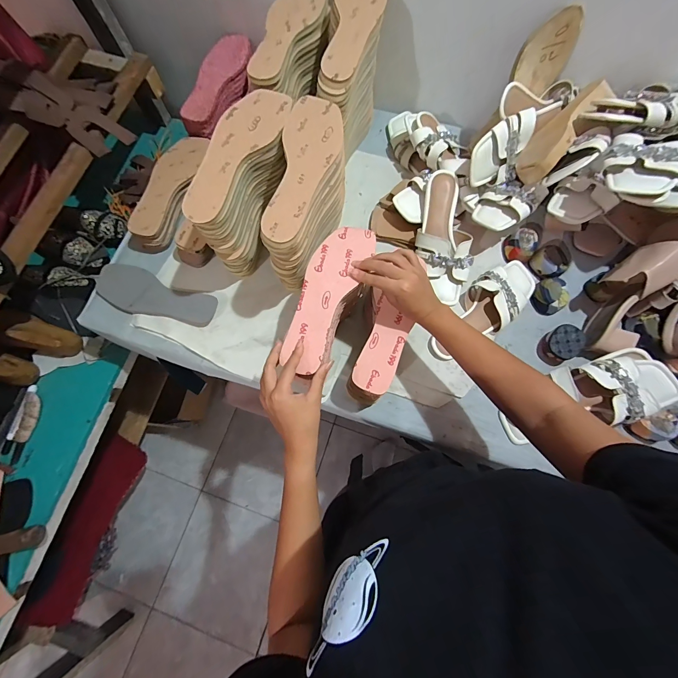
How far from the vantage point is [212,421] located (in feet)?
4.106

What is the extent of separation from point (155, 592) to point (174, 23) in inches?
67.06

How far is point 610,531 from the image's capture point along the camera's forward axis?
0.594 ft

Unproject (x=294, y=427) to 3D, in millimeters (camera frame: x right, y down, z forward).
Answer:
(-54, 108, 380)

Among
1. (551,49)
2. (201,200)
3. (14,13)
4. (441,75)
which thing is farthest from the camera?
(14,13)

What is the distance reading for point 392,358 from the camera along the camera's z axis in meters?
0.472

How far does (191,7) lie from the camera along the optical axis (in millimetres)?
648

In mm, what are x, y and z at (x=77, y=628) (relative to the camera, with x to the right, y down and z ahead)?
(-762, 844, 913)

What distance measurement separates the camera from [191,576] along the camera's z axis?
3.705ft

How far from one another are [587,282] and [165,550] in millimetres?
1554

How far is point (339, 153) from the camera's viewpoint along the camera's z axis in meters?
0.447

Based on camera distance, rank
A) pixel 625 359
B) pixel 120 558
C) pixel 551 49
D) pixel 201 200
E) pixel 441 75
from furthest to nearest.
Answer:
pixel 120 558
pixel 441 75
pixel 551 49
pixel 625 359
pixel 201 200

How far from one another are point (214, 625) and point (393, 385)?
48.07 inches

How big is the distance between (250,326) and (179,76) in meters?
0.707

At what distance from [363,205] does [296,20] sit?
0.305 metres

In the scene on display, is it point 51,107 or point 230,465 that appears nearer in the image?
point 51,107

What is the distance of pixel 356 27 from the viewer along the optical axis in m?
0.468

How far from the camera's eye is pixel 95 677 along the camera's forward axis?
1.021m

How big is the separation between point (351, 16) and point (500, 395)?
0.595 meters

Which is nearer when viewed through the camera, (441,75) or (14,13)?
(441,75)

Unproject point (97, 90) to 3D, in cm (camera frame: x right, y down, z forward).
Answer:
(-50.7, -52.3, 65.8)

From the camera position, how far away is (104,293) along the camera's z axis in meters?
0.602

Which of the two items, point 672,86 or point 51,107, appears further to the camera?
point 51,107
